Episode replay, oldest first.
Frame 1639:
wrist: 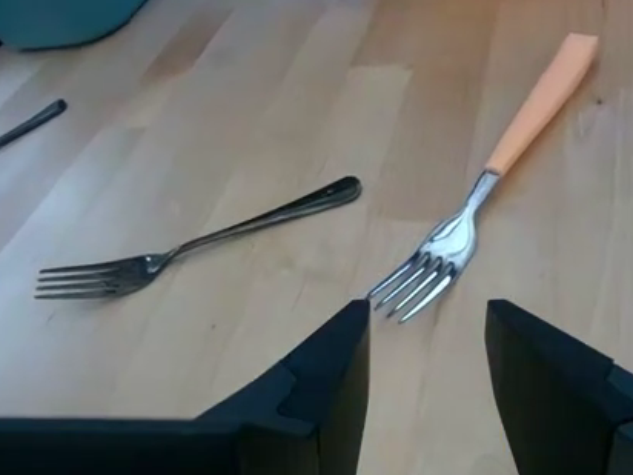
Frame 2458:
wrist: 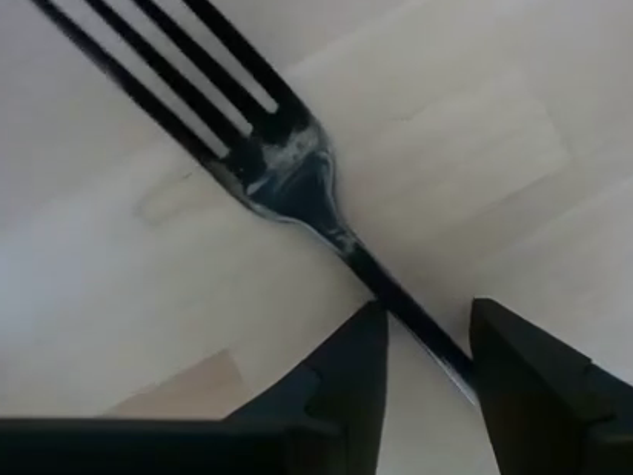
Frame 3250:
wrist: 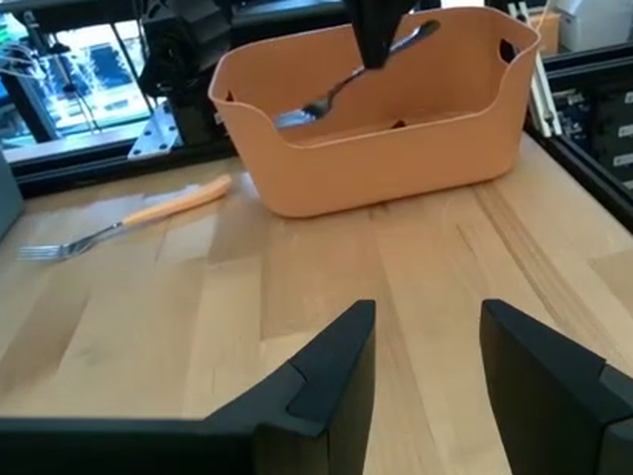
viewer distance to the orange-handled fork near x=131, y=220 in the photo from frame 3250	50 centimetres
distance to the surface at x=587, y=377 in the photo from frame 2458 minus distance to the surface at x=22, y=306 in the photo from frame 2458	-5 centimetres
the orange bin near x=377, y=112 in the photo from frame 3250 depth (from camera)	53 centimetres
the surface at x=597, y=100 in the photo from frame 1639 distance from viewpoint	25 centimetres
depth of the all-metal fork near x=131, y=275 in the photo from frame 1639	28 centimetres
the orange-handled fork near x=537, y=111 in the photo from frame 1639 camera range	24 centimetres
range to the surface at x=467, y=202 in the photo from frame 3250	42 centimetres
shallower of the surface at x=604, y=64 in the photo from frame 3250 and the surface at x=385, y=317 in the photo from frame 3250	The surface at x=385, y=317 in the photo from frame 3250
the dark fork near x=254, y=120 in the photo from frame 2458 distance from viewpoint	10 centimetres
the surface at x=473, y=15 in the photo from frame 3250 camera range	47 centimetres
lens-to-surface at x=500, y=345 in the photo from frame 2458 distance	8 centimetres
